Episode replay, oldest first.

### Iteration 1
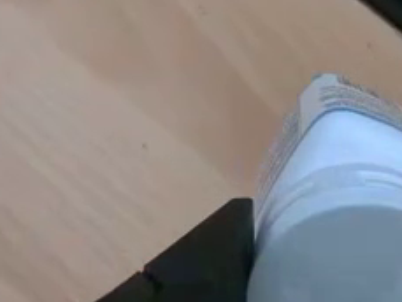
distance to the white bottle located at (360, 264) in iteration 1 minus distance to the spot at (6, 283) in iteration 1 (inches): -5.9
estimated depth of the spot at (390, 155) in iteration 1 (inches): 4.0

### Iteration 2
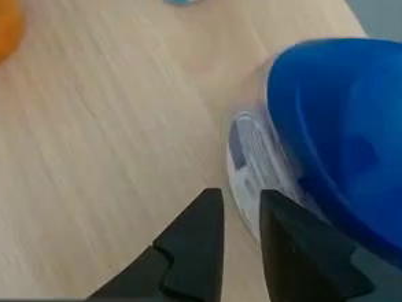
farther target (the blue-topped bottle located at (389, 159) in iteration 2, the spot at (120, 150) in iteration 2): spot at (120, 150) in iteration 2
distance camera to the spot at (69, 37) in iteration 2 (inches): 6.8
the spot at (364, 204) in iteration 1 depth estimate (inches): 3.3
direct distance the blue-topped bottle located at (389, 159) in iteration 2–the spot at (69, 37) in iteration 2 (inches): 5.1
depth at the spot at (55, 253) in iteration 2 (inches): 6.2
